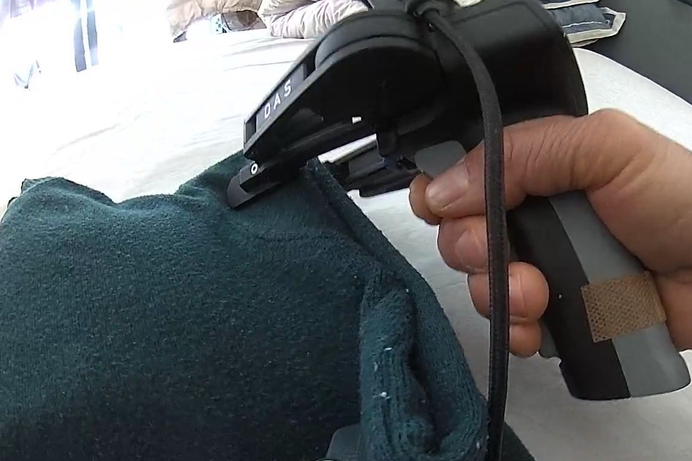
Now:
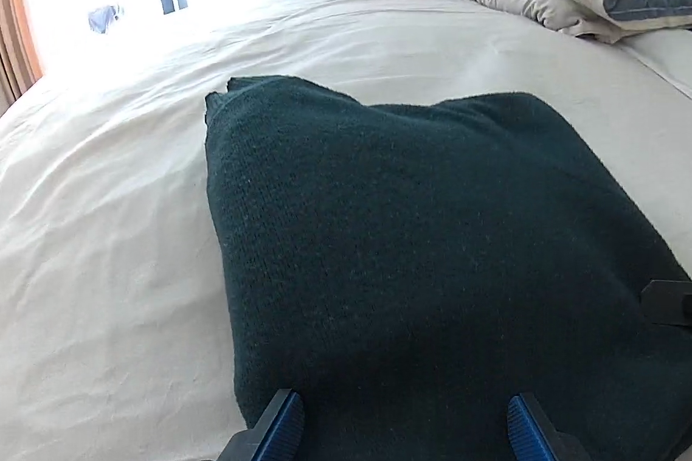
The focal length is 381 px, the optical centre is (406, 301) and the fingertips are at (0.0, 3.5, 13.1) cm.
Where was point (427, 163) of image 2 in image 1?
[97, 258]
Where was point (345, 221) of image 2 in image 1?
[9, 325]
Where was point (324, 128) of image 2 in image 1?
[38, 231]
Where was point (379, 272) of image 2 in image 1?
[12, 372]
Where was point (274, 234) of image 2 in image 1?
out of view
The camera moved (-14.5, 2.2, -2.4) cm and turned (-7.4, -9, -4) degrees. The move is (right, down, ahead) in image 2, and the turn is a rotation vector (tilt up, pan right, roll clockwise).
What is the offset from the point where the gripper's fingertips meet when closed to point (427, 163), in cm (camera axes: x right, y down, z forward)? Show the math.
In image 1: (97, 258)
Lens distortion: too large to triangulate
Depth ≈ 18.4 cm
Right of the camera ≈ 1.1 cm
Down from the camera ≈ -7.0 cm
From the fingertips = (right, down, depth) − fingertips = (1.1, -7.0, 18.4) − (0.0, 3.5, 13.1) = (1.1, -10.5, 5.3) cm
If I closed now, would that point be between the fingertips? no
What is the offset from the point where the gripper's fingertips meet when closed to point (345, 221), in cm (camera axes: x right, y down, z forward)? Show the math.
In image 1: (9, 325)
Lens distortion: too large to triangulate
Depth ≈ 15.7 cm
Right of the camera = (x − centre x) × depth ÷ focal length = (345 − 406) × 15.7 ÷ 381 = -2.5 cm
Down from the camera = (y − centre y) × depth ÷ focal length = (221 − 301) × 15.7 ÷ 381 = -3.3 cm
From the fingertips = (right, down, depth) − fingertips = (-2.5, -3.3, 15.7) − (0.0, 3.5, 13.1) = (-2.5, -6.8, 2.6) cm
If I closed now, would that point be between the fingertips? no
